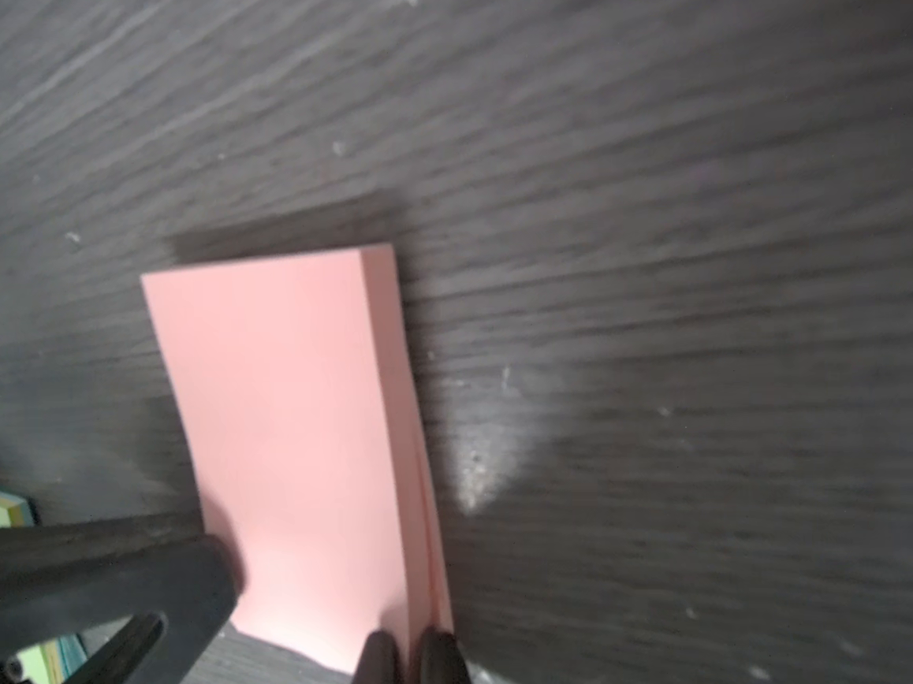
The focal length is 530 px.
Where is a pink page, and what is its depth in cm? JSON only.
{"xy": [281, 336], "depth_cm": 8.5}
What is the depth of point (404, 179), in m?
0.076
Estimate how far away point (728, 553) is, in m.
0.070
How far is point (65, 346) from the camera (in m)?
0.132
